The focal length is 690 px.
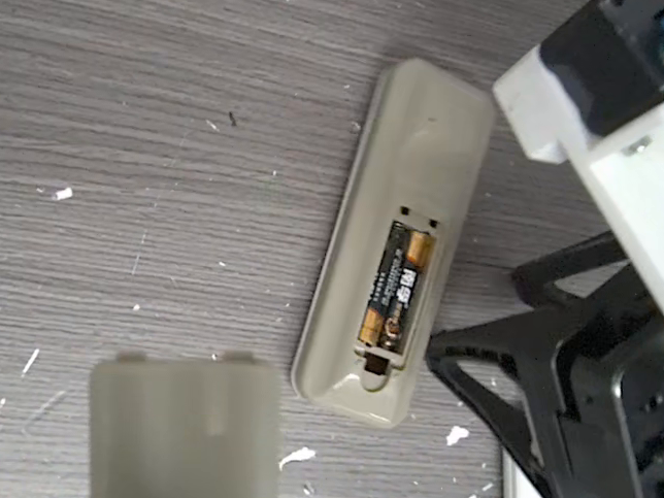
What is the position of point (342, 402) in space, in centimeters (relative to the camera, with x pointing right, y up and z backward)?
(0.2, -5.7, -27.8)

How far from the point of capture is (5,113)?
0.225 meters

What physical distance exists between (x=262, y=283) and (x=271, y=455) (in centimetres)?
18.8

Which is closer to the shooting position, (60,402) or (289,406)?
(60,402)

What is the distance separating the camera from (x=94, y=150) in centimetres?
24.1

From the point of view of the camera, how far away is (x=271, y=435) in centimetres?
8.7

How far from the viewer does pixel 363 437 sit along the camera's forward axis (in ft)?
0.974

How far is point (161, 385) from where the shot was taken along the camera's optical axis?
0.268ft

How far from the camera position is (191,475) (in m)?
0.082

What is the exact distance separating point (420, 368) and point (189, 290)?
10.8 centimetres

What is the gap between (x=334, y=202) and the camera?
28.9cm

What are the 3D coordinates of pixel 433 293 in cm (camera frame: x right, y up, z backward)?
(3.7, -1.7, -29.0)

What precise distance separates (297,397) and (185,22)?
0.144 m

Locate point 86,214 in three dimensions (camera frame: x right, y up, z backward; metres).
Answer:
(-0.090, 0.012, -0.240)

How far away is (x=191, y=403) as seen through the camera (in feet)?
0.271

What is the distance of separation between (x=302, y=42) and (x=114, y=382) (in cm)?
22.0

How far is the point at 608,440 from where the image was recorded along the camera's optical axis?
0.715 ft

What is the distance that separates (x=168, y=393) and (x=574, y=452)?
7.02 inches

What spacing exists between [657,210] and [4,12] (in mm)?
210
